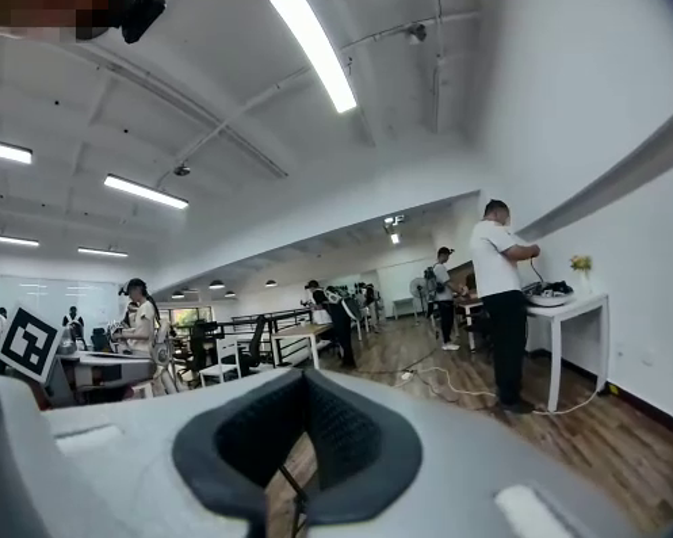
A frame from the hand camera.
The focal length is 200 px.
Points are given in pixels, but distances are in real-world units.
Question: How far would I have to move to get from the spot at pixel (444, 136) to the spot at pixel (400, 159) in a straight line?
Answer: 785 mm

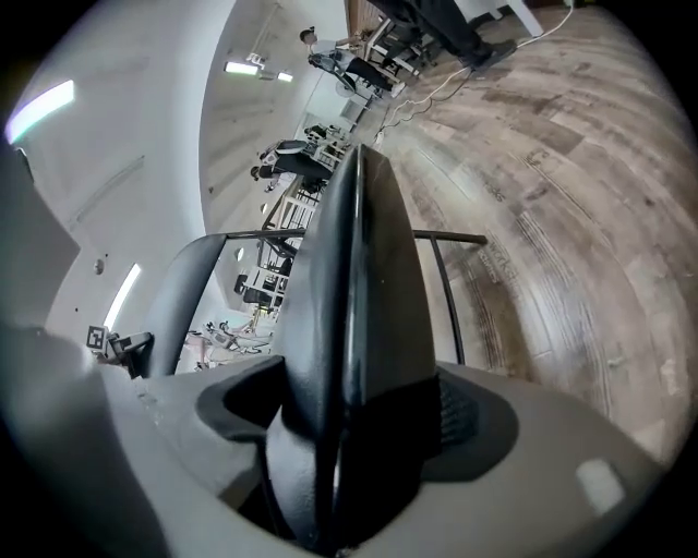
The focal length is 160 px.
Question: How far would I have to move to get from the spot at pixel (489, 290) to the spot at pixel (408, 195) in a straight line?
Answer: 634 mm

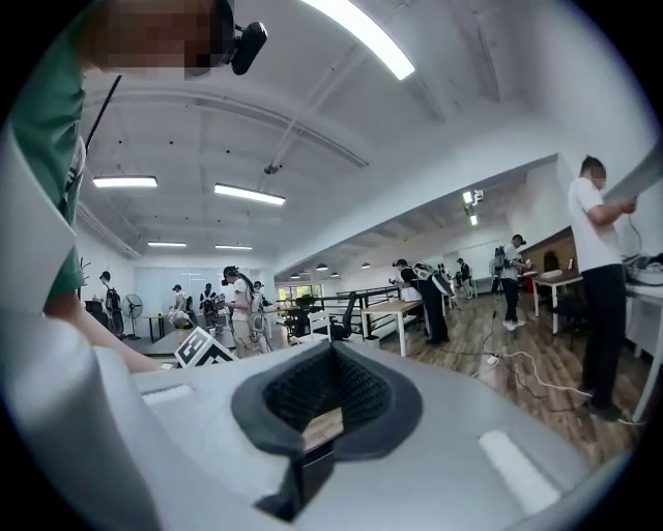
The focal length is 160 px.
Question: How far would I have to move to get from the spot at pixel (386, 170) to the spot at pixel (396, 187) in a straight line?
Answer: 409 mm

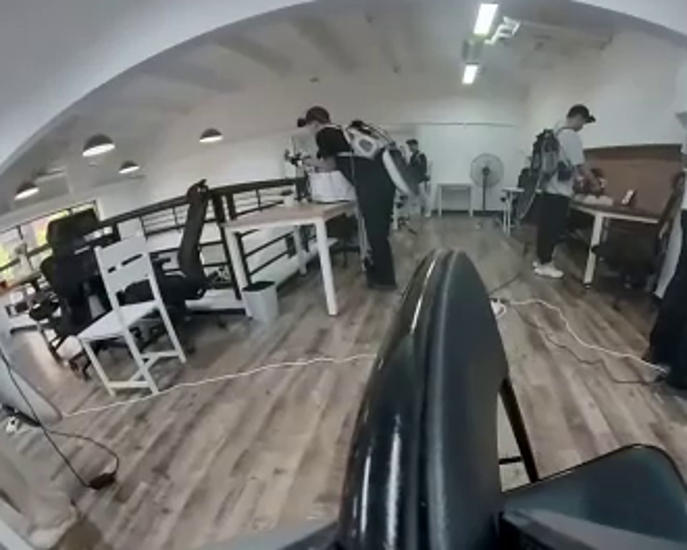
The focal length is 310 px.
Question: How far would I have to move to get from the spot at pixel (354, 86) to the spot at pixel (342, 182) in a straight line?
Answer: 3618 mm

